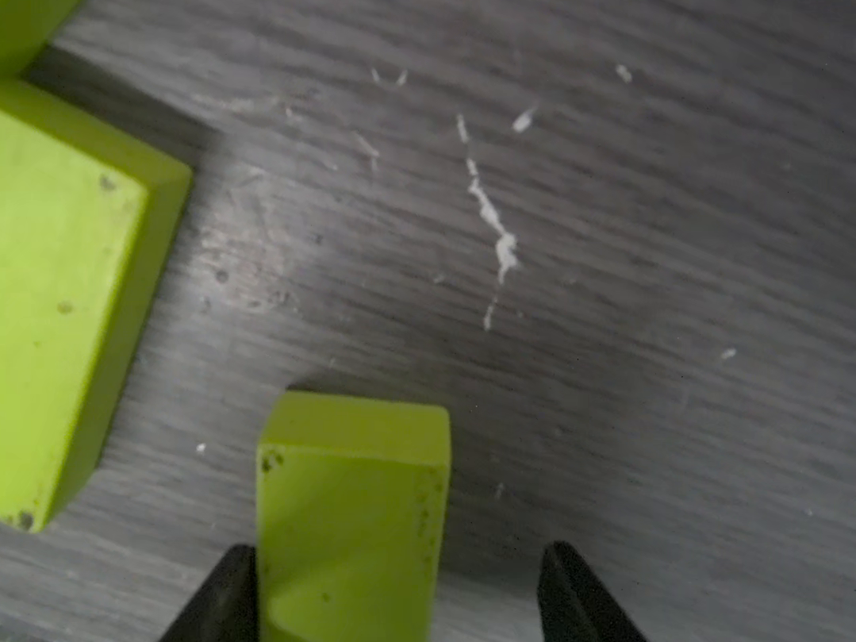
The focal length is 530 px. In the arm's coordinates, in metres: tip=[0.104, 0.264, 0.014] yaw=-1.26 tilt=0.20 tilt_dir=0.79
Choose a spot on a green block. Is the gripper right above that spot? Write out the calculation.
Green block: pixel (352, 484)
Where the gripper would land: (412, 569)
Error right in the image ≈ -0.008 m
Error up in the image ≈ 0.024 m
Image right, in the arm's axes = (cos(yaw), sin(yaw)) = (cos(-1.26), sin(-1.26)) = (0.306, -0.952)
Image up, in the arm's axes = (-sin(yaw), cos(yaw)) = (0.952, 0.306)
Move = error right × image right + error up × image up = -0.008 × (0.306, -0.952) + 0.024 × (0.952, 0.306) = (0.020, 0.015) m
Goal = tip + move = (0.104, 0.264) + (0.020, 0.015) = (0.124, 0.279) m
Length of the move = √(0.020² + 0.015²) = 0.025 m
Lined up (within 0.02 m)? 0.025 ≥ 0.02, so no
